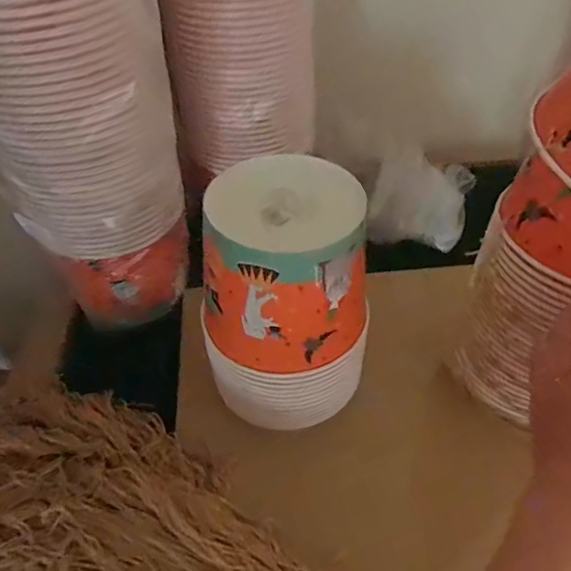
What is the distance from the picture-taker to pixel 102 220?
46.9 centimetres

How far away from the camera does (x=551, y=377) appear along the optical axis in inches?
12.90

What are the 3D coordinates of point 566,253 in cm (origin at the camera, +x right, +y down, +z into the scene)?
(21.1, -2.4, 36.8)

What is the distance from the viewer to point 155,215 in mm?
499

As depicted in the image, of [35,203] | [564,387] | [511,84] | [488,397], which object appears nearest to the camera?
[564,387]

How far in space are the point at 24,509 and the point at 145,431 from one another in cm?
11.7

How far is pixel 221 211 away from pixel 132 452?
9.25 inches

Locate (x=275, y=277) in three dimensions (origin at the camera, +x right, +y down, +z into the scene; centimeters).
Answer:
(-0.8, -0.6, 35.9)

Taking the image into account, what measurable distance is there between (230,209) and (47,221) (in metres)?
0.201

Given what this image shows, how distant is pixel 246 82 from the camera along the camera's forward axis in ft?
1.722

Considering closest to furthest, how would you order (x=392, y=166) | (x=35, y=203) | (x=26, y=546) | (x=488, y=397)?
(x=26, y=546) < (x=35, y=203) < (x=488, y=397) < (x=392, y=166)

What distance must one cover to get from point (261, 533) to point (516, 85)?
2.444 ft

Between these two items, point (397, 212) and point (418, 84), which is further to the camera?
point (418, 84)

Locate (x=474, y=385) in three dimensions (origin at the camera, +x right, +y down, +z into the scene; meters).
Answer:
(0.196, 0.104, 0.507)

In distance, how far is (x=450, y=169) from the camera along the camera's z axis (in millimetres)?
769

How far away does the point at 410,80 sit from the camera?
2.668ft

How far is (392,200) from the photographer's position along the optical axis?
65.2 centimetres

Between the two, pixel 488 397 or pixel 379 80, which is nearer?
pixel 488 397

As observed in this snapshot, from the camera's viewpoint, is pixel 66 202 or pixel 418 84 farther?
pixel 418 84

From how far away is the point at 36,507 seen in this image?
385 mm

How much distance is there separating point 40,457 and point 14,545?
7.5 centimetres

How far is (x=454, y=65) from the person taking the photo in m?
0.787

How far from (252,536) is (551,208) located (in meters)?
0.341
